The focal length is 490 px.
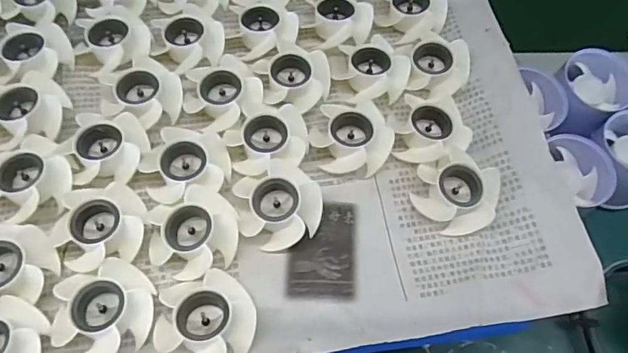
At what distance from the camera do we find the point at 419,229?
0.830ft

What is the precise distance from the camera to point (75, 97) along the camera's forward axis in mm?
277

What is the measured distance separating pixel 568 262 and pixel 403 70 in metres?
0.13

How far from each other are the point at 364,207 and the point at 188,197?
90 millimetres

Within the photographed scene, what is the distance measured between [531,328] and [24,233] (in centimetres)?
30.0

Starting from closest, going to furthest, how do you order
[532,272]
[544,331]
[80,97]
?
[532,272]
[80,97]
[544,331]

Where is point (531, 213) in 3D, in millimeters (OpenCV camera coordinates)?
(111, 19, 248)

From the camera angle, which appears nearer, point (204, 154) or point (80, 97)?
point (204, 154)

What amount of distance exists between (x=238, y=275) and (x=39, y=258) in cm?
9.3

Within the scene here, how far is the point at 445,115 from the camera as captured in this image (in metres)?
0.26

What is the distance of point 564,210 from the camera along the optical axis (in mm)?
244

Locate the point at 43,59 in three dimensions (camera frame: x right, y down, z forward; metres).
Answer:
(-0.151, -0.065, 0.271)

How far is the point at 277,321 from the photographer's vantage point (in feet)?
0.74

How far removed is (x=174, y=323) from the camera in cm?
20.8

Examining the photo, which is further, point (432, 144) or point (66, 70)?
point (66, 70)

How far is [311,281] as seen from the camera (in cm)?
23.8

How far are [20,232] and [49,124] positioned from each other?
0.06 m

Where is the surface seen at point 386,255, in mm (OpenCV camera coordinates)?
(36, 40, 246)

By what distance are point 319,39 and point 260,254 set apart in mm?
140

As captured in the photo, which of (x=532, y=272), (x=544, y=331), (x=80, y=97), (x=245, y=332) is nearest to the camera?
(x=245, y=332)

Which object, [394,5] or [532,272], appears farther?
[394,5]

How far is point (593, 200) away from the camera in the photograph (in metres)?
0.32

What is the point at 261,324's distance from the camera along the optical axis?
226mm
